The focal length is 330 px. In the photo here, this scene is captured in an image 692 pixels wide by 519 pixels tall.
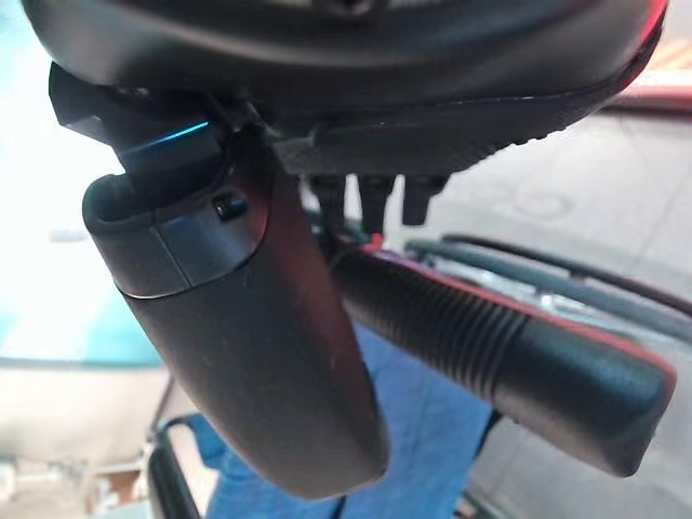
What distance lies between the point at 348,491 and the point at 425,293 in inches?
2.71

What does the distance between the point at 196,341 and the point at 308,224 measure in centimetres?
3.2

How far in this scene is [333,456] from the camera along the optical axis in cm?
8.3

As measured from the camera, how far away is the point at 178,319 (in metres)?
0.060

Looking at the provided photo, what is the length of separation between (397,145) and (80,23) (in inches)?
2.05

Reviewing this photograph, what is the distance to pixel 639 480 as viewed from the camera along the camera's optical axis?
22.43 inches

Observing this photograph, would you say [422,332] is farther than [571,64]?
Yes

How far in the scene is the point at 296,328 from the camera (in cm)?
6.7

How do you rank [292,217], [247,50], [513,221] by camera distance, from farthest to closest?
[513,221], [292,217], [247,50]

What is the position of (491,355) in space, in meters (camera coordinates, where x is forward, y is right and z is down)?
(0.099, 0.044, 0.026)

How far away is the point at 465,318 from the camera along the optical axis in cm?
10.5

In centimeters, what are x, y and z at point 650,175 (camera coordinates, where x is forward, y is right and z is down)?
(63.8, 59.5, -18.2)

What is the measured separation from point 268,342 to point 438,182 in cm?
7.5

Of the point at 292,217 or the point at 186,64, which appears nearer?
the point at 186,64

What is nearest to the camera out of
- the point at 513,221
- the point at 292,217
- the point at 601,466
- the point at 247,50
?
the point at 247,50

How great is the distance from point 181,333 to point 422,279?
0.308 feet

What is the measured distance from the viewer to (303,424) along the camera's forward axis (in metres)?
0.076

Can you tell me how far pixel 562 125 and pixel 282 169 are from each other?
2.15 inches

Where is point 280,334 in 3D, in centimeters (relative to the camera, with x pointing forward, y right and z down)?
(6.6, -1.3, 1.3)

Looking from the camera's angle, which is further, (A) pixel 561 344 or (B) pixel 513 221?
(B) pixel 513 221

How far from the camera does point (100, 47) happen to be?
42 millimetres

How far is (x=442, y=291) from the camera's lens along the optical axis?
11.9 cm

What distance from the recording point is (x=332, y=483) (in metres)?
0.087
